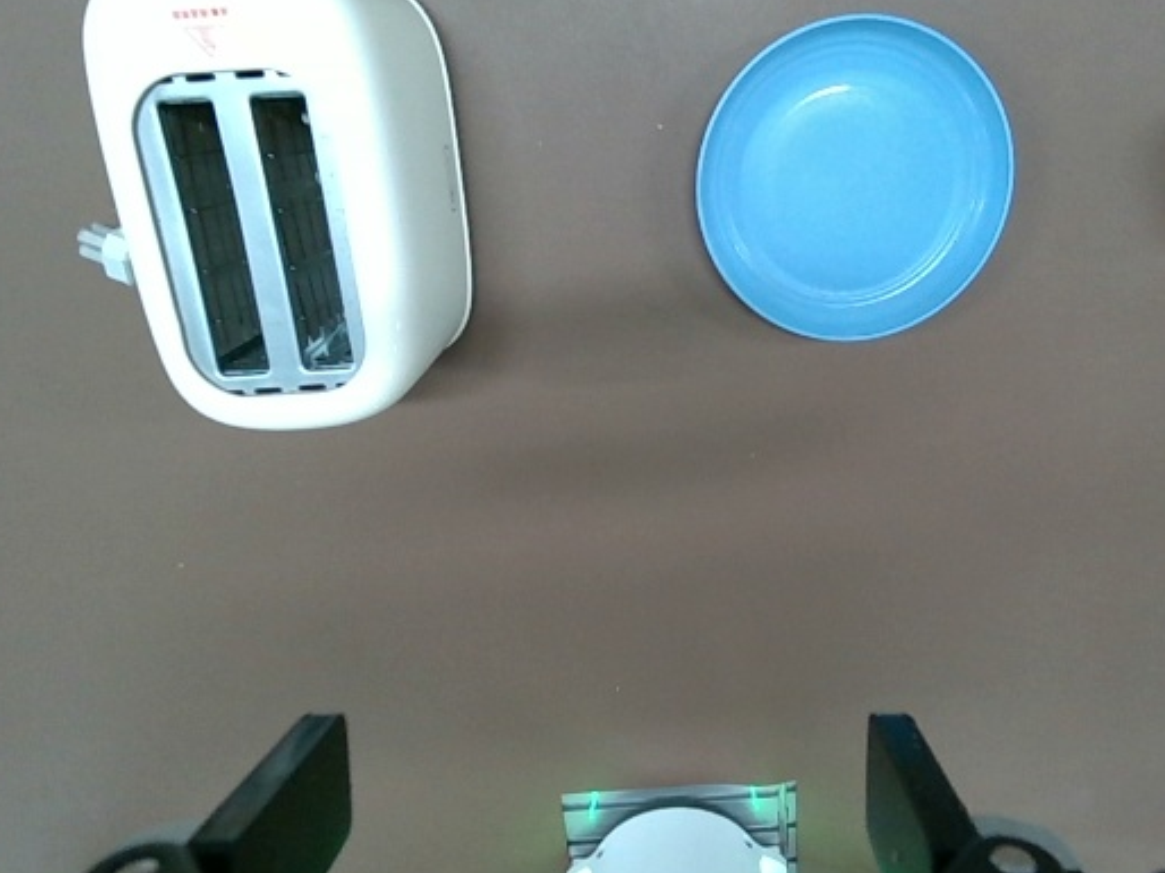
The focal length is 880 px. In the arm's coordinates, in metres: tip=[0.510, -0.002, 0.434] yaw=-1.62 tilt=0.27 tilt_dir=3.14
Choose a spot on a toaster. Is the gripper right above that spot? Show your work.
Toaster: pixel (275, 96)
Where the gripper would land: (640, 259)
Offset right in the image: about -0.159 m
Offset up in the image: about 0.110 m
Image right, in the arm's axes = (cos(yaw), sin(yaw)) = (cos(-1.62), sin(-1.62)) = (-0.049, -0.999)
Image up, in the arm's axes = (-sin(yaw), cos(yaw)) = (0.999, -0.049)
Move = offset right * image right + offset up * image up = -0.159 * (-0.049, -0.999) + 0.110 * (0.999, -0.049) = (0.118, 0.153) m
Target = tip + move = (0.510, -0.002) + (0.118, 0.153) = (0.628, 0.151) m
Distance to move = sqrt(0.118^2 + 0.153^2) = 0.193 m
Lined up (within 0.02 m)? 0.193 >= 0.02, so no
